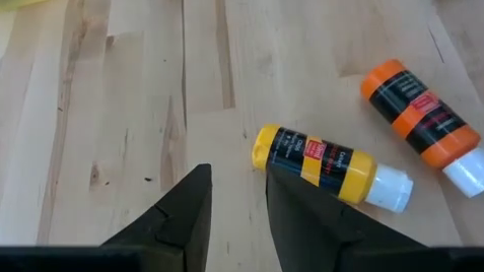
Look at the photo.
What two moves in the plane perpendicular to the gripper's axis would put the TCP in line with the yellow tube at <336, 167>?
0.069 m right, 0.044 m down
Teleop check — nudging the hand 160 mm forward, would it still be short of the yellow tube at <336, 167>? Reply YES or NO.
NO
